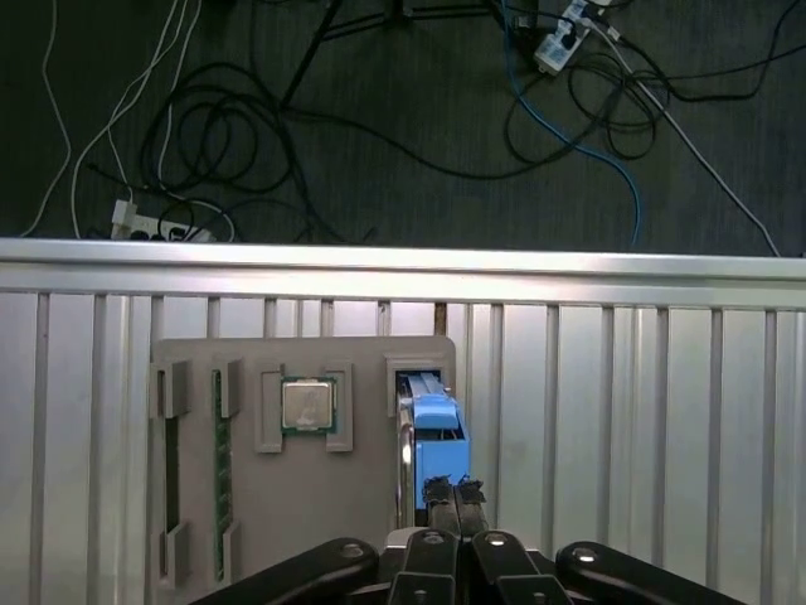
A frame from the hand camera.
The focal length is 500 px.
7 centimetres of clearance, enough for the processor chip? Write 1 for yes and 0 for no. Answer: 1
